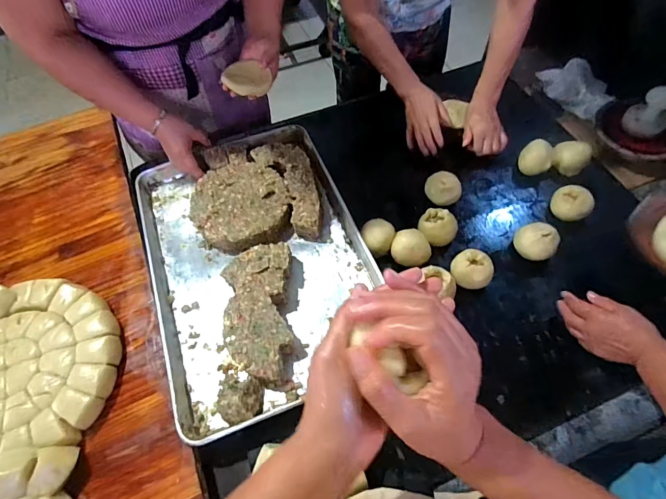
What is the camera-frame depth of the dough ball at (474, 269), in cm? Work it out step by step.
Opposite edges: (450, 269), (494, 269)
Real size parallel to the image plane ≈ 8.3 cm
Size in pixels = 494 − 450 = 44 px
Focal length ≈ 390 px
Depth = focal length × real size / size in pixels = 390 × 8.3 / 44 = 73.6 cm
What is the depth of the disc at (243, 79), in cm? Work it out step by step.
Opposite edges: (220, 78), (273, 78)
Real size parallel to the image plane ≈ 10.3 cm
Size in pixels = 273 − 220 = 53 px
Depth = focal length × real size / size in pixels = 390 × 10.3 / 53 = 75.8 cm
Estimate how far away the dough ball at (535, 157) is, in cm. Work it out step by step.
Opposite edges: (535, 139), (535, 175)
Real size parallel to the image plane ≈ 8.0 cm
Size in pixels = 175 − 139 = 36 px
Depth = focal length × real size / size in pixels = 390 × 8.0 / 36 = 86.7 cm
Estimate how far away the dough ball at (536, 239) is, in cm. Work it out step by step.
Opposite edges: (512, 240), (560, 240)
Real size parallel to the image plane ≈ 9.3 cm
Size in pixels = 560 − 512 = 48 px
Depth = focal length × real size / size in pixels = 390 × 9.3 / 48 = 75.6 cm
